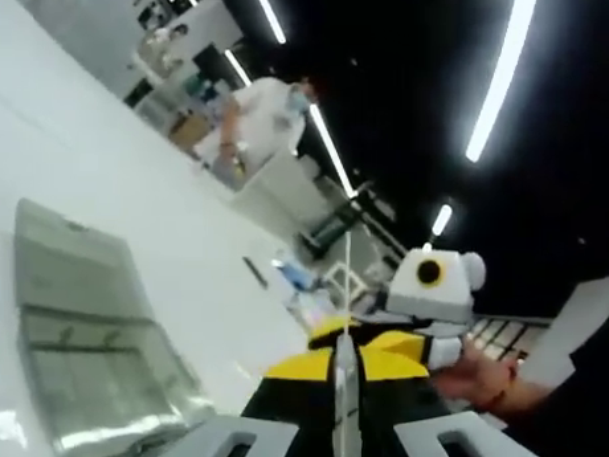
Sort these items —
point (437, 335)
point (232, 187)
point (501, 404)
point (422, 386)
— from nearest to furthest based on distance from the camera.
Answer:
point (422, 386), point (437, 335), point (501, 404), point (232, 187)

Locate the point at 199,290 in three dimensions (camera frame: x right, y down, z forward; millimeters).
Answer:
(-194, 111, 479)

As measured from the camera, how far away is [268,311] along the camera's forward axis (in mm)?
658

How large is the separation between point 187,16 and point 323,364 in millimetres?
5125

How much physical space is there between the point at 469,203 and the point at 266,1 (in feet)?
12.45

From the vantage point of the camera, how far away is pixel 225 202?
1260mm

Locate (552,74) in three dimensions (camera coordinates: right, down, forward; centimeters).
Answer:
(177.1, -116.0, 120.8)

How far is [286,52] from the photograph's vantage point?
4.03m

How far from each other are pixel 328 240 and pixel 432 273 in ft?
6.73

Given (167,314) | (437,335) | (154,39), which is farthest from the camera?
(154,39)

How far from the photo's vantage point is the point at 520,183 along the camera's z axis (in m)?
2.30

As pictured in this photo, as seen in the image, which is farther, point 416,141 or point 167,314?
point 416,141

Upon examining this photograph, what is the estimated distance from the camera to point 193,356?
0.33 metres

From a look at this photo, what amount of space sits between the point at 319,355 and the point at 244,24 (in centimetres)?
555.3

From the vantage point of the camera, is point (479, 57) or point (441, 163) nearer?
point (479, 57)

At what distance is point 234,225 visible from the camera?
106.6 cm

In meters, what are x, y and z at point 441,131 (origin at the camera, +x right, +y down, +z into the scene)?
(1.582, -1.151, 2.883)

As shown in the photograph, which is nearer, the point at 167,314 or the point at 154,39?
the point at 167,314

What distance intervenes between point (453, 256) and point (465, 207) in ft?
12.93

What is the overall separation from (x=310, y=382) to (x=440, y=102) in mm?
3198

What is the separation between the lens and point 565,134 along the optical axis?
1.44 m

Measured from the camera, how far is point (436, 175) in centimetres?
358.5

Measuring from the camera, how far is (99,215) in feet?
1.18
